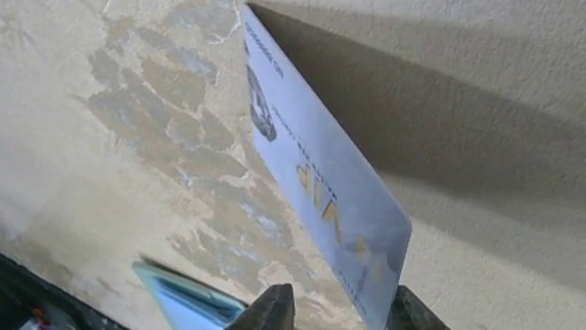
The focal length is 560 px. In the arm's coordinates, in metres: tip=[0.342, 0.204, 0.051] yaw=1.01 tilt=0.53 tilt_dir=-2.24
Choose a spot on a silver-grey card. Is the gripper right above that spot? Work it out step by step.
Silver-grey card: at (320, 186)
Going straight down, the gripper lands at: (404, 204)
Error right in the picture: about -0.016 m
Error up in the picture: about 0.017 m
Picture right, in the arm's axes = (cos(yaw), sin(yaw)) = (cos(1.01), sin(1.01)) = (0.532, 0.847)
Picture up, in the arm's axes = (-sin(yaw), cos(yaw)) = (-0.847, 0.532)
Move = error right * picture right + error up * picture up = -0.016 * (0.532, 0.847) + 0.017 * (-0.847, 0.532) = (-0.023, -0.005) m
Target = tip + move = (0.342, 0.204) + (-0.023, -0.005) = (0.319, 0.199) m
Length of the move = sqrt((-0.023)^2 + (-0.005)^2) = 0.024 m
Lined up (within 0.02 m)? 0.024 >= 0.02, so no
